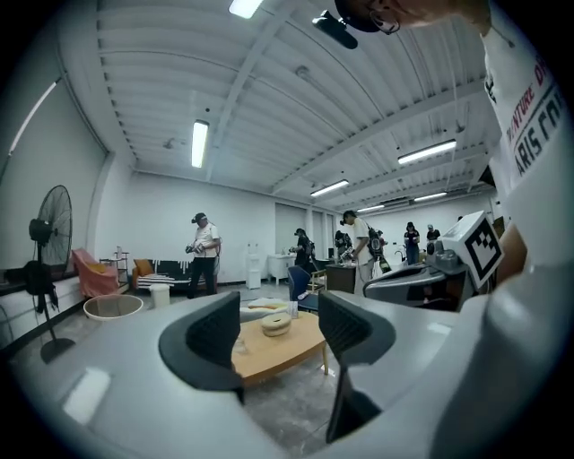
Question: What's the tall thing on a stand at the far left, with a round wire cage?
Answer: A pedestal fan

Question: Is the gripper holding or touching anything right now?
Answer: No, there's nothing between the gripper's fingers.

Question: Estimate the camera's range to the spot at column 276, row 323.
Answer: ~0.80 m

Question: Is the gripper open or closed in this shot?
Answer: The gripper is open, with a clear gap between its two black fingers.

